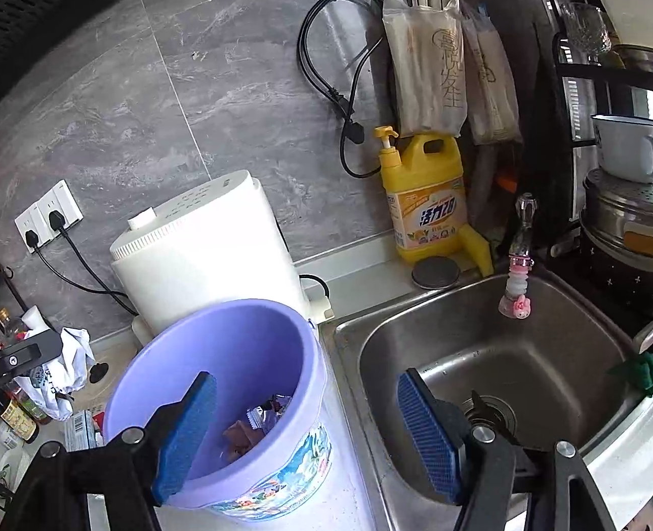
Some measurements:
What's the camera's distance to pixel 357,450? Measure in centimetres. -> 28.5 centimetres
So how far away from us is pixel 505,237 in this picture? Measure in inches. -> 20.1 inches
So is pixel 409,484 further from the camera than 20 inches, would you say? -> no
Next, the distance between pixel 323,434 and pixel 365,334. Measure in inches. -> 9.1 inches
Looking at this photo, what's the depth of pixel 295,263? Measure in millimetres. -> 577 millimetres
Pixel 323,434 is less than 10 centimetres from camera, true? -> no
